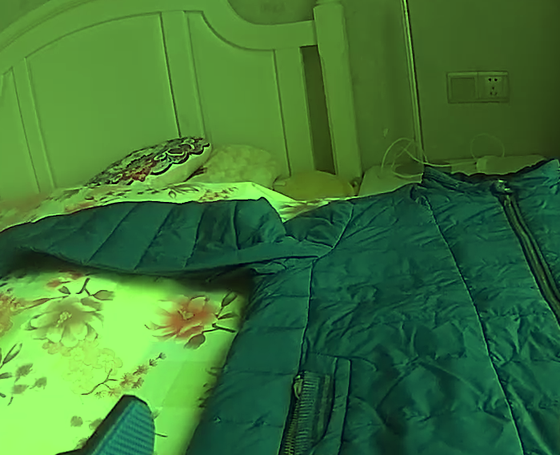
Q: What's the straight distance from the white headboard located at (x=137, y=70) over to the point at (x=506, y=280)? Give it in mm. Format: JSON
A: {"result_mm": 1203}
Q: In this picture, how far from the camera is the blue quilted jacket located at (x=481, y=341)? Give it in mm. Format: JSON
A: {"result_mm": 288}
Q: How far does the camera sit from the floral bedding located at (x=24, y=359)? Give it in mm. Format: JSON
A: {"result_mm": 348}
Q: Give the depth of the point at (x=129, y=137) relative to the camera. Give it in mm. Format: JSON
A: {"result_mm": 1370}
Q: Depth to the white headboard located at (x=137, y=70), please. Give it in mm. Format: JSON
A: {"result_mm": 1296}
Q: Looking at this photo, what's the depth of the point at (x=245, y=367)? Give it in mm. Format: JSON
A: {"result_mm": 322}
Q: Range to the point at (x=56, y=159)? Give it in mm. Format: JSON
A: {"result_mm": 1454}
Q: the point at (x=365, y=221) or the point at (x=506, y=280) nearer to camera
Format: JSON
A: {"result": "point at (x=506, y=280)"}
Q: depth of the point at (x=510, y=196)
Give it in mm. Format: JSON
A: {"result_mm": 509}
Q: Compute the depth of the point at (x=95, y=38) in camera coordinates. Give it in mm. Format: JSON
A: {"result_mm": 1283}
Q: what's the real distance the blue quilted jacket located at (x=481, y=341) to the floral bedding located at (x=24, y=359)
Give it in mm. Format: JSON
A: {"result_mm": 340}
